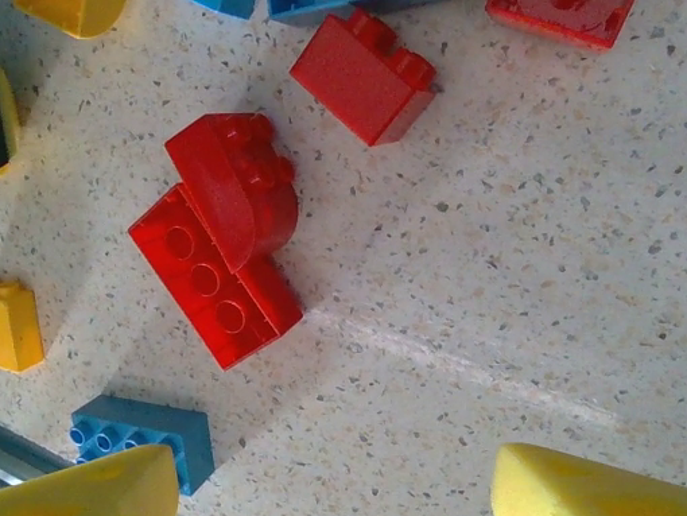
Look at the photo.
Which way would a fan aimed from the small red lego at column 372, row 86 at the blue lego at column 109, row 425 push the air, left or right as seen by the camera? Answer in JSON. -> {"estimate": "left"}
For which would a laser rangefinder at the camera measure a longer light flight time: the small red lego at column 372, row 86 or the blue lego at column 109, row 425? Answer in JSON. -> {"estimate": "the blue lego"}
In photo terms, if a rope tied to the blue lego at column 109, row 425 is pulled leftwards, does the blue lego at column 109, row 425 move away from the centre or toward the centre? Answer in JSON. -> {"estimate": "away from the centre"}
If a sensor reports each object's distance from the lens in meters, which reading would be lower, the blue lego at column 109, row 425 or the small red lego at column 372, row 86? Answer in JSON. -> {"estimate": "the small red lego"}
